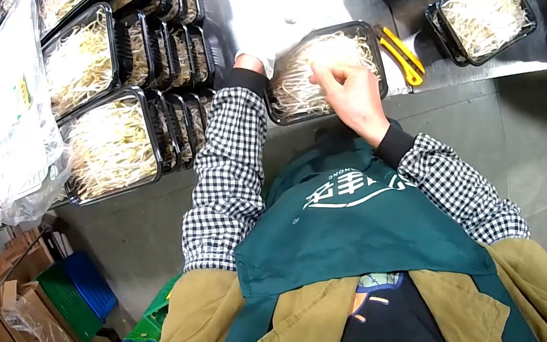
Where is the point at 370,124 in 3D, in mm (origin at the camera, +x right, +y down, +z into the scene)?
(116, -56, 335)

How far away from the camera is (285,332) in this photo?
18.1 cm

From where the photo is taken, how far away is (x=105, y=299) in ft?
6.370

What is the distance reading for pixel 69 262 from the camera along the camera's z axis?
1.989 meters

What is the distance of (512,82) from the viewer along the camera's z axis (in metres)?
1.092

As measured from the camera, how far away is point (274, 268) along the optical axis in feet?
0.833

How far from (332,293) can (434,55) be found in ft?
1.678

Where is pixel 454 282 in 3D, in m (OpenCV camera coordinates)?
(0.131, 0.083, 0.174)

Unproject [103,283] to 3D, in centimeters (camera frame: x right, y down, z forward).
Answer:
(-141.9, 90.3, 197.7)

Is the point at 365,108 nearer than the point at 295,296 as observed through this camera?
No

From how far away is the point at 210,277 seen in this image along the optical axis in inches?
10.94

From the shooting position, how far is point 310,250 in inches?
9.97

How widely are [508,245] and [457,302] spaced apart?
0.147 m

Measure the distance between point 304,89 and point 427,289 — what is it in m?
0.333

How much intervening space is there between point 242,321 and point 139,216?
1.665 m

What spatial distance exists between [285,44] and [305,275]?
293 millimetres

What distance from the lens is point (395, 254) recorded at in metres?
0.213

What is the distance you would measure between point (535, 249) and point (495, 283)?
0.107m

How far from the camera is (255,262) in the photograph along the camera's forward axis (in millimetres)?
276
